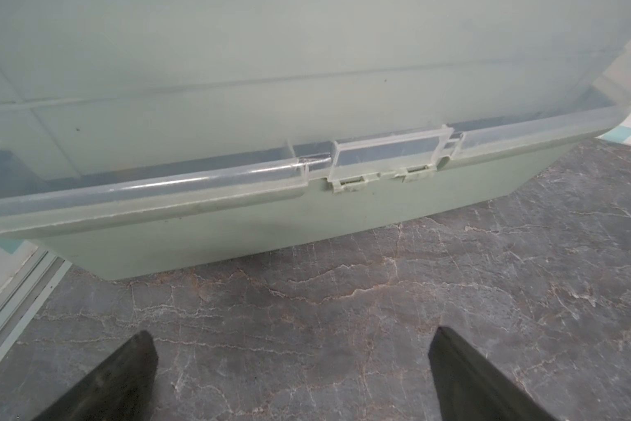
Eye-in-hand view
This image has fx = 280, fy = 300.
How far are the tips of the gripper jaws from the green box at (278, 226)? Around 4 inches.
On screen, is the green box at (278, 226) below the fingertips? No.
